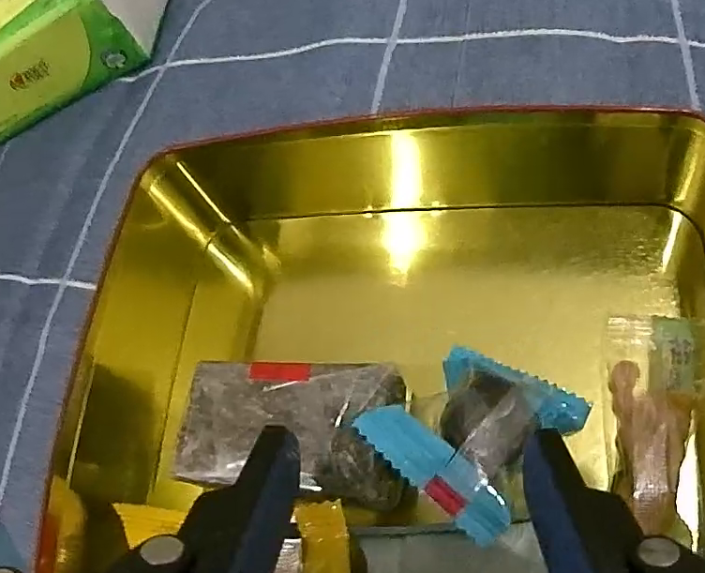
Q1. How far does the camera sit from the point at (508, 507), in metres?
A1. around 0.129 m

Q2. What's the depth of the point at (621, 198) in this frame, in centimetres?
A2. around 16.7 cm

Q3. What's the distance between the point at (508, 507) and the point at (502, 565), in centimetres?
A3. around 1.5 cm

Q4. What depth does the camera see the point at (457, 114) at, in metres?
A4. around 0.147 m

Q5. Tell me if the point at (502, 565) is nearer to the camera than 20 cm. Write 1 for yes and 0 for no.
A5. 1

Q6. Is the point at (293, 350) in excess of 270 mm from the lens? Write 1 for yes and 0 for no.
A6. 0

